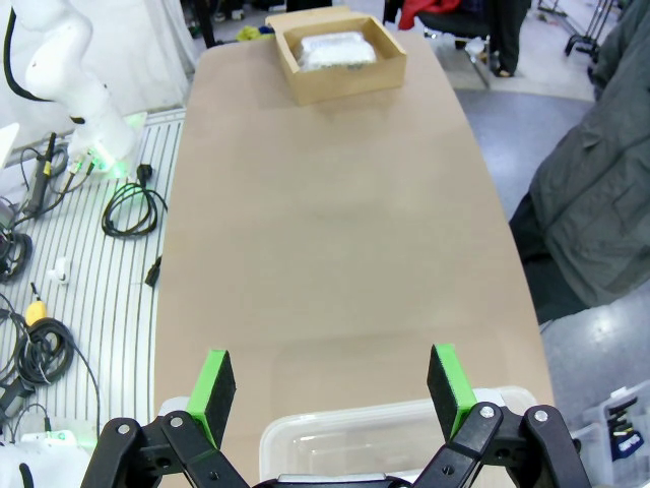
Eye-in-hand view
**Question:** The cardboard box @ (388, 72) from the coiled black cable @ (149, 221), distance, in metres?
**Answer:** 0.616 m

